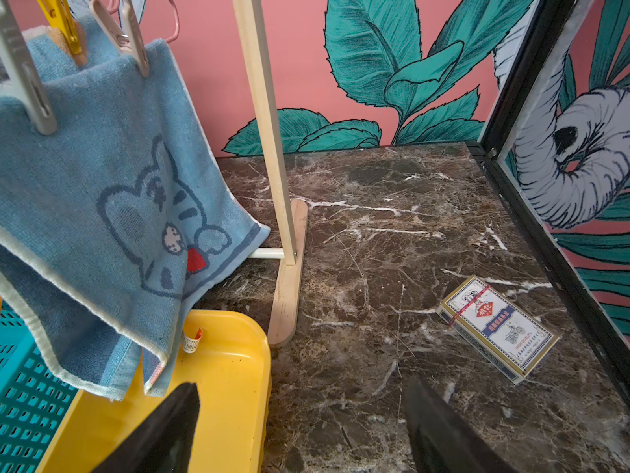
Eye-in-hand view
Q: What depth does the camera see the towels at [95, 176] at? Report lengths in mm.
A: 183 millimetres.
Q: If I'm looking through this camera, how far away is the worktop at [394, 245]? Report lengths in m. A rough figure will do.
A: 0.37 metres.
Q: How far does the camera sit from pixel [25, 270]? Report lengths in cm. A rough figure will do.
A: 15 centimetres.
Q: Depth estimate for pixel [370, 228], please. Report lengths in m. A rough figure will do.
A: 0.39 metres.
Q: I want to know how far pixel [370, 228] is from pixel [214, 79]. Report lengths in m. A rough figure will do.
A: 0.38 metres.
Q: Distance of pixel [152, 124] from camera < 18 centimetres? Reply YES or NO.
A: NO.
